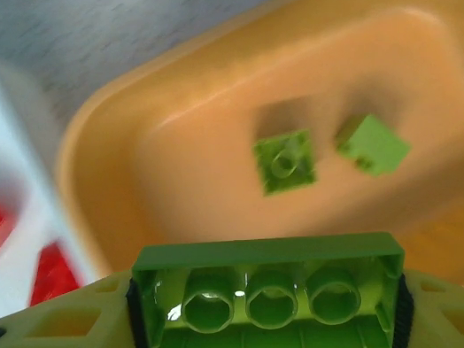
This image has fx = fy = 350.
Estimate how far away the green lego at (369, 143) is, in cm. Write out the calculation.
Actual size ≈ 3.9 cm
Opposite edges: (344, 125), (398, 165)
Size in the image = √((398 − 344)² + (165 − 125)²) = 67 px
Distance = focal length × actual size ÷ size in the image = 350 × 3.9 ÷ 67 = 20.4 cm
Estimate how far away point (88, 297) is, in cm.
7.5
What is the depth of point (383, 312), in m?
0.088
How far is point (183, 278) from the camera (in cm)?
8.5
